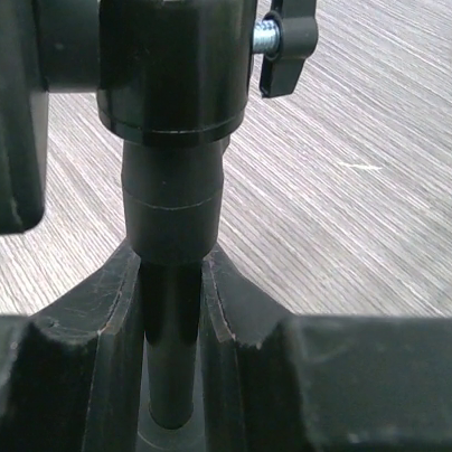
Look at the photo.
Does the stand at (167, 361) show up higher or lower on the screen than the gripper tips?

lower

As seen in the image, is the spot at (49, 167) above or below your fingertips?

above

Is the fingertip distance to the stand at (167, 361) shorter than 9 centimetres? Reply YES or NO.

YES

